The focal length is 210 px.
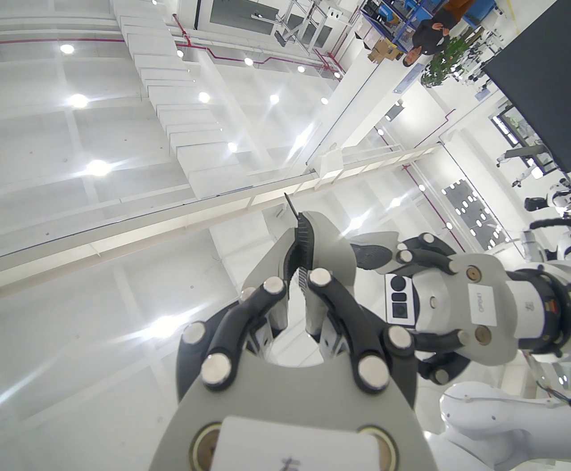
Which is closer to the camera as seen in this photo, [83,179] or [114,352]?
[114,352]

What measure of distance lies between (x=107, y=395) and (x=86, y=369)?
0.59m

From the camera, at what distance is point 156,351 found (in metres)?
3.84

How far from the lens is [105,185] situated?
4515mm

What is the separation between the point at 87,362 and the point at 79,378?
0.28 m

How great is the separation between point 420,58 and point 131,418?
9310 millimetres

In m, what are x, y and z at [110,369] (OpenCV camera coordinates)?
(-3.187, 2.647, 3.445)

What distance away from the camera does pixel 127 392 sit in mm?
3411

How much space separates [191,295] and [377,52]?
22.130 ft

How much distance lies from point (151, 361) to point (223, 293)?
71.26 inches

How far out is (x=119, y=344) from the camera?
3641 mm

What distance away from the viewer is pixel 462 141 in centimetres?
895.0

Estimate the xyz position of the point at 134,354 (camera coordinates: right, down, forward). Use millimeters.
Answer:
(-2858, 2455, 3681)

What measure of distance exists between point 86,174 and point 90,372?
398.3 cm

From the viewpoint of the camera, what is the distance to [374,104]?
572.0 cm

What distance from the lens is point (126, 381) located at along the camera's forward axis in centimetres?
347.2

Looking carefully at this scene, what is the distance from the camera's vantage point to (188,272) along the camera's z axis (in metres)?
4.58

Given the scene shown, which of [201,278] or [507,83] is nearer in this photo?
[507,83]

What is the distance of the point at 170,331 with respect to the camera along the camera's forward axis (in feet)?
13.29

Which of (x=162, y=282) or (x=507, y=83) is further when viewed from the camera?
(x=162, y=282)

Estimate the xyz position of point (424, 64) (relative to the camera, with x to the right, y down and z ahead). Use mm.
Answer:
(3269, -3807, 4955)

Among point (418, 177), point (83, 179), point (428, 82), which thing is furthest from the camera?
point (418, 177)

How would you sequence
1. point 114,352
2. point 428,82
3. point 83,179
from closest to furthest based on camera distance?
point 114,352 < point 83,179 < point 428,82
